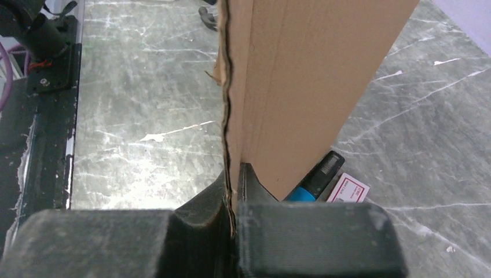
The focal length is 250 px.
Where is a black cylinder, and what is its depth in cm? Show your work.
Pixel: (43, 40)
Opposite edges: (30, 53), (56, 28)
Apparent size = sqrt((56 - 30)**2 + (53 - 28)**2) = 36 px
Real size ~ 6.1 cm
Distance from the camera = focal length * real size / apparent size = 250 * 6.1 / 36 = 42.4 cm
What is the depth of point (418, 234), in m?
0.30
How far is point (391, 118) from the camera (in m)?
0.38
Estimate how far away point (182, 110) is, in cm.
40.5
